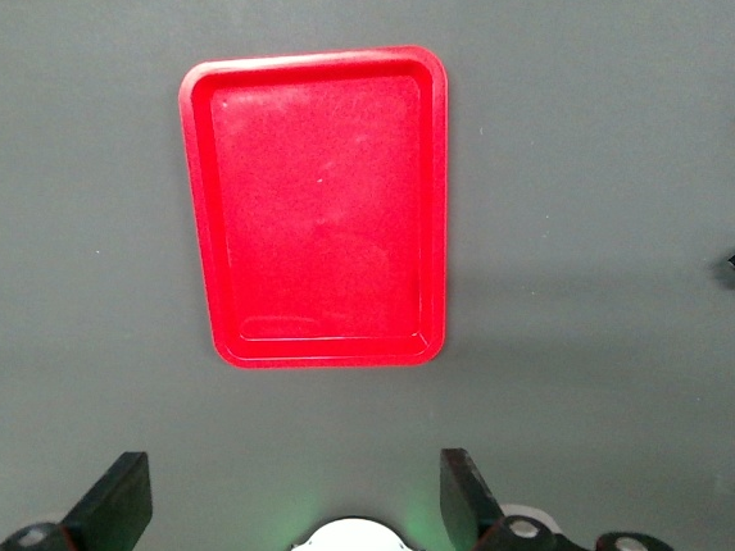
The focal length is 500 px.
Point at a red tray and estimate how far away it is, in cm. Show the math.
Position in the image: (317, 151)
Opposite edges: (312, 53), (319, 365)
Apparent size = sqrt((319 - 312)**2 + (365 - 53)**2) = 312 px
Actual size ~ 33.3 cm
Distance = focal length * actual size / apparent size = 500 * 33.3 / 312 = 53.4 cm
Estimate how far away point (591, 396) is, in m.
0.597
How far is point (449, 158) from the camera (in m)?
0.523
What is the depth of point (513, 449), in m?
0.628
